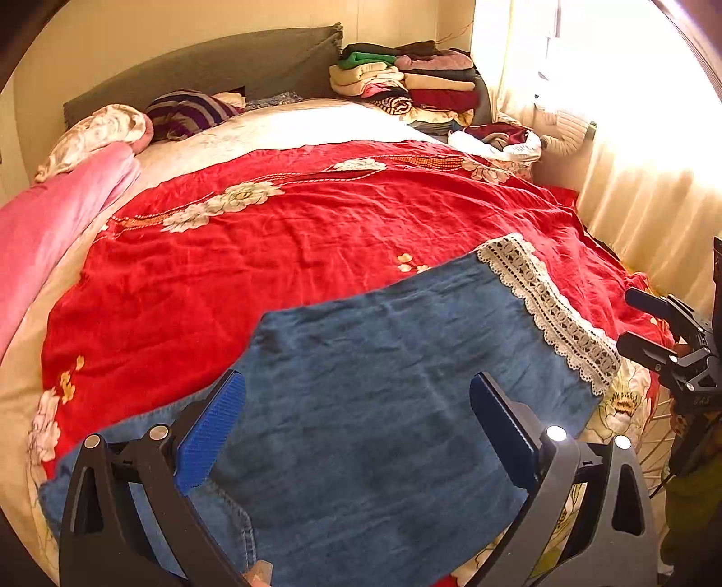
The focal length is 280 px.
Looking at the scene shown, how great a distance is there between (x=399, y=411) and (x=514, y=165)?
58.56 inches

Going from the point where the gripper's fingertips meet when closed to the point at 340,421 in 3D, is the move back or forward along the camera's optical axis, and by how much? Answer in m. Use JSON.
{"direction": "forward", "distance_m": 0.032}

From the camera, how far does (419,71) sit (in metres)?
1.26

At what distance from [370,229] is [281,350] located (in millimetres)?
203

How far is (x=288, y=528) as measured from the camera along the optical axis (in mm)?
123

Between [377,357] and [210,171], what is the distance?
543 mm

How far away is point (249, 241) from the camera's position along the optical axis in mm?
313

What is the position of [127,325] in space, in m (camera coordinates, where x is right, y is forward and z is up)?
(-0.244, 0.215, -0.029)

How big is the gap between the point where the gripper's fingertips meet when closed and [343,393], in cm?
5.4

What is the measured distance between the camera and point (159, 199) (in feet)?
1.38

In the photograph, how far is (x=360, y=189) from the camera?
0.41 meters

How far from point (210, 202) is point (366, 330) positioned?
0.36 m

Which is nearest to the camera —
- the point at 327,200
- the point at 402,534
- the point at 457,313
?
the point at 402,534

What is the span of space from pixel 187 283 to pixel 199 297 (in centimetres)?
2.9

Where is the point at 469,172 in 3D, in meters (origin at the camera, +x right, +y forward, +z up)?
(0.223, 0.488, 0.253)

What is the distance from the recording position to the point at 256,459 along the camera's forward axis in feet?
0.48

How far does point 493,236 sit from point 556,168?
1.47m

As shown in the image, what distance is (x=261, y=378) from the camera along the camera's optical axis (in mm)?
180

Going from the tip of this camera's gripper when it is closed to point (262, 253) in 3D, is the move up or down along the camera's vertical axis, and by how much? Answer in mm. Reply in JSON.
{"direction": "up", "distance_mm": 86}

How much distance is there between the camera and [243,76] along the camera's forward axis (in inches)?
50.05

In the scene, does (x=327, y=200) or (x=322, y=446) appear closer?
(x=322, y=446)

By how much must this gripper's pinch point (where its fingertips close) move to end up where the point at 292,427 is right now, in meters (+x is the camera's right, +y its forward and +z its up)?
(-0.042, 0.028, -0.047)

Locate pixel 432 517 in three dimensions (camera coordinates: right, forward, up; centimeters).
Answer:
(4.7, 13.2, -14.1)

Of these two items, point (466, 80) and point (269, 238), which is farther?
point (466, 80)

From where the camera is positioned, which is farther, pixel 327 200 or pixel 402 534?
pixel 327 200

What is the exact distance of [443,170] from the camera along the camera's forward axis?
0.50m

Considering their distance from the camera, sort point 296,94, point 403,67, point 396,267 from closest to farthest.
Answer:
point 396,267 → point 403,67 → point 296,94
